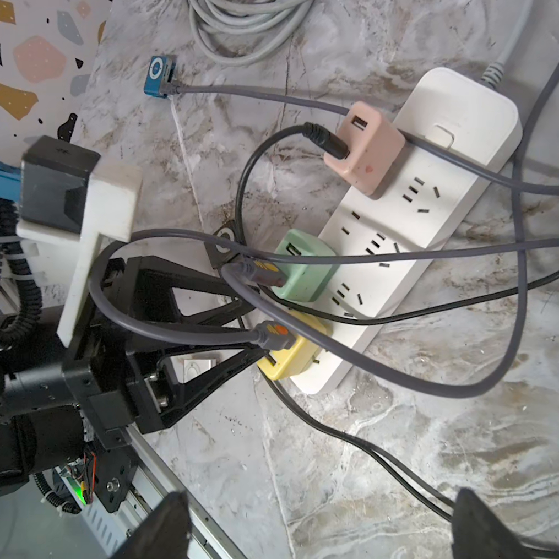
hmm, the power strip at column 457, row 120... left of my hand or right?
Right.
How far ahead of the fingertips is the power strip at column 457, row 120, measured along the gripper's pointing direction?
Approximately 7.7 in.
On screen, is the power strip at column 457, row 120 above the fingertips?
Yes.
